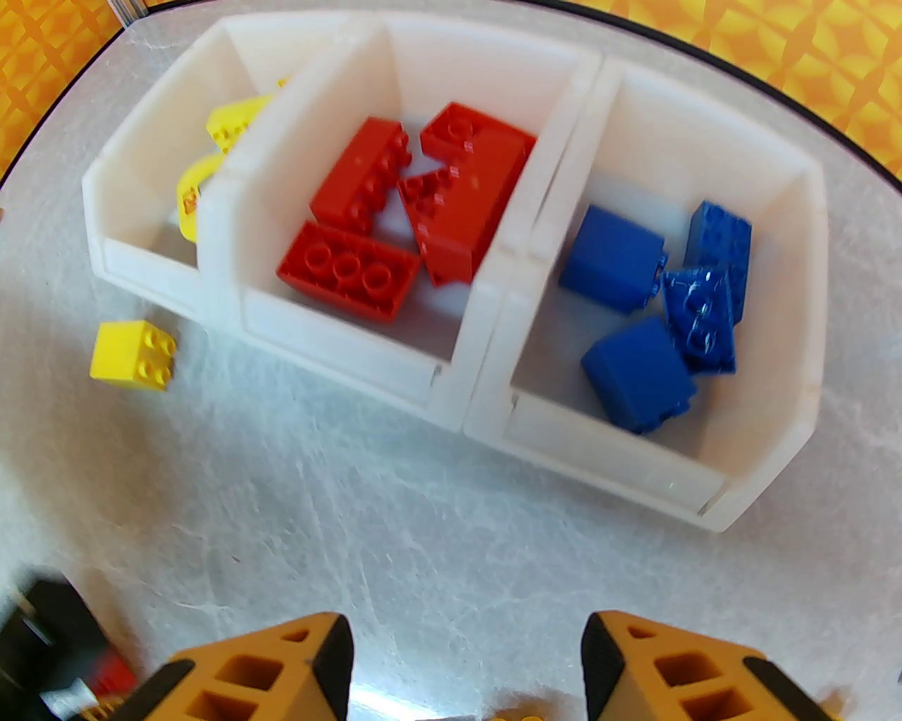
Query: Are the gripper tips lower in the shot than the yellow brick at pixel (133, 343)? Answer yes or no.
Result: Yes.
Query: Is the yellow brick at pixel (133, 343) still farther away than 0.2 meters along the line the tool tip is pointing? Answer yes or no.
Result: No.
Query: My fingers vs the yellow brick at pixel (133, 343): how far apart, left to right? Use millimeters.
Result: 168 millimeters to the left, more or less.
